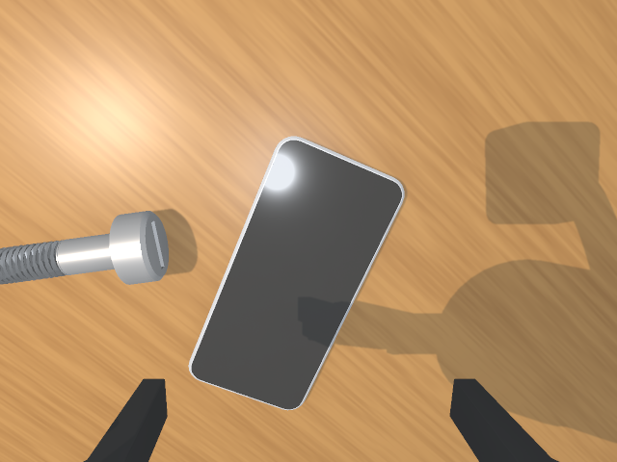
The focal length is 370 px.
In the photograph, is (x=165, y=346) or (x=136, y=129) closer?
(x=136, y=129)

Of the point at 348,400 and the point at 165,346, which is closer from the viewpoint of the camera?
the point at 165,346

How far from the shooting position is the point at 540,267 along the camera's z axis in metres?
0.238

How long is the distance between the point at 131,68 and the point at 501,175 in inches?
8.42

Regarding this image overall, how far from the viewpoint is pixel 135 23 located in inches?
7.25

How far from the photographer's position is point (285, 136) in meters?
0.205

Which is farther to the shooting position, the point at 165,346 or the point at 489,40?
the point at 165,346

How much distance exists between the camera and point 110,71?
0.188 metres

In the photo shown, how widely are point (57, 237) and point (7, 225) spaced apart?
28 mm

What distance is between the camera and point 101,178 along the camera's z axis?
20.0 centimetres

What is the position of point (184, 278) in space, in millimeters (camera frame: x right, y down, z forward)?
(-75, 29, 218)

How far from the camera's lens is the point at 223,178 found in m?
0.207

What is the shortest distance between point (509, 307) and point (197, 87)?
229 mm

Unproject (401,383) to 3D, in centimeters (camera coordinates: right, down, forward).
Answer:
(6.0, 10.1, 24.8)

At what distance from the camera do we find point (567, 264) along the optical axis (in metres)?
0.239

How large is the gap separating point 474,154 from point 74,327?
0.853 feet

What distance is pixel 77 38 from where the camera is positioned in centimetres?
18.3
